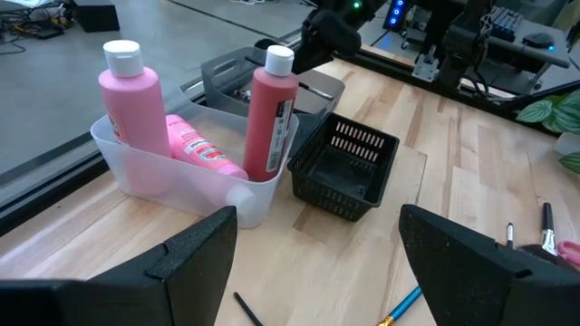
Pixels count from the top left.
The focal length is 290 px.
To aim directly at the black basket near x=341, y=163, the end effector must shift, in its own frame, down.
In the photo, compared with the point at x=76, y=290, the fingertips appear higher.
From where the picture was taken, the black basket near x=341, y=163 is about 0.435 metres away.
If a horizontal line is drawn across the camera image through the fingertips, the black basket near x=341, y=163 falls above it.
